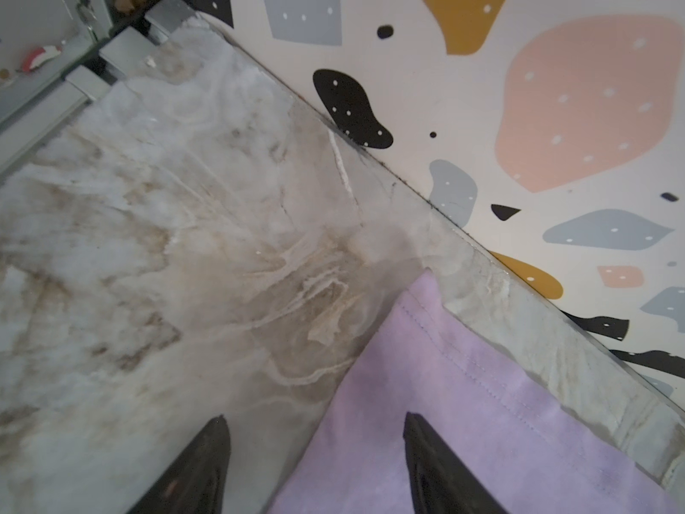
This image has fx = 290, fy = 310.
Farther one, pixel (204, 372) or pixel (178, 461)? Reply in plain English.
Looks like pixel (204, 372).
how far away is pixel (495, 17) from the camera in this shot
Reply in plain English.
About 10.5 centimetres from the camera.
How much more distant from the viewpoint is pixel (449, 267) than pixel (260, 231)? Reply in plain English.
Just about 3.6 centimetres.
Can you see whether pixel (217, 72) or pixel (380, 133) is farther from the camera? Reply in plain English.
Farther: pixel (380, 133)
